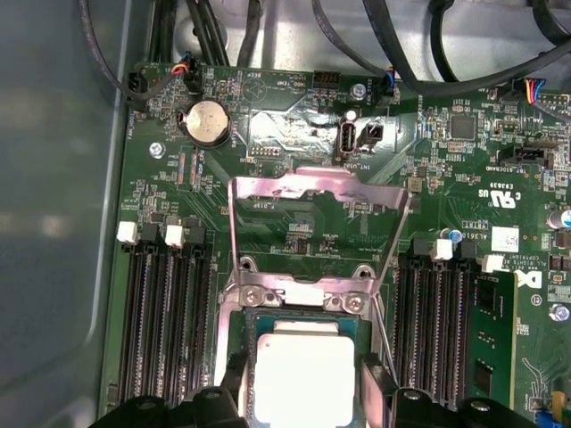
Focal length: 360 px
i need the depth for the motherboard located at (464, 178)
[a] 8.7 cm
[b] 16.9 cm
[b]
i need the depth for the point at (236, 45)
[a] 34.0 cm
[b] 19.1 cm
[b]
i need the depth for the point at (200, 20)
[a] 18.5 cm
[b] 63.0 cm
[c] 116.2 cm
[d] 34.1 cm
[a]
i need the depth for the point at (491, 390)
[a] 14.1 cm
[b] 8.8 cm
[a]
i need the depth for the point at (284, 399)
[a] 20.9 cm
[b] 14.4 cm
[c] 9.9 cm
[b]
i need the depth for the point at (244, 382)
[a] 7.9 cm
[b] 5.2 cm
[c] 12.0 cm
[c]
